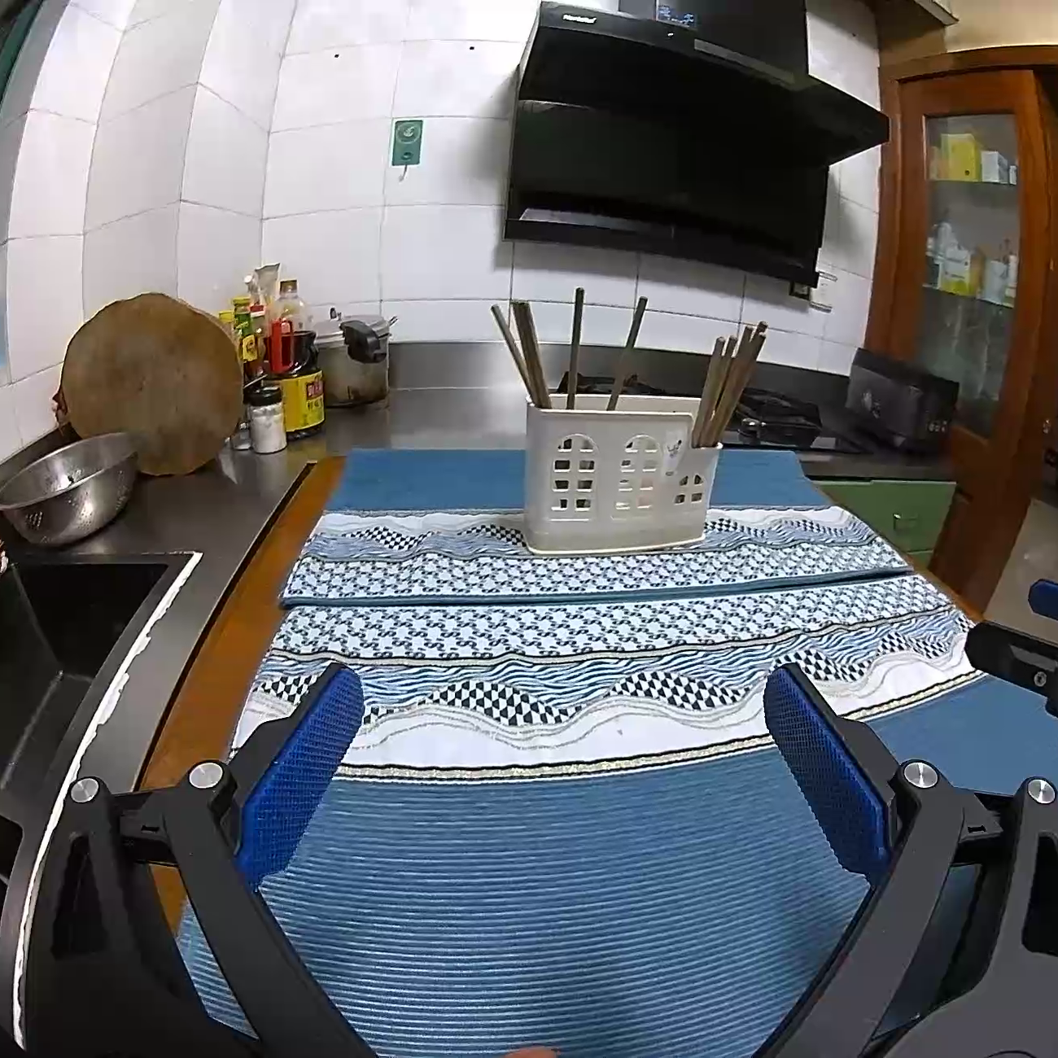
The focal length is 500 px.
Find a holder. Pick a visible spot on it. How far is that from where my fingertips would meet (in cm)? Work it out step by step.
Where the fingertips would meet: pixel (562, 657), depth ≈ 13.1 cm
Holder: pixel (617, 481), depth ≈ 46.5 cm
Forward = object depth − fingertip depth = 46.5 − 13.1 = 33.4 cm
Right of the fingertips ≈ 5.0 cm
Down from the fingertips ≈ -7.7 cm
Distance = √(forward² + right² + down²) = √(33.4² + 5.0² + (-7.7)²) = 34.6 cm
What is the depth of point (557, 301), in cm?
119.7
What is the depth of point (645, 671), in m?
0.355
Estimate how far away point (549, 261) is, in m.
1.144
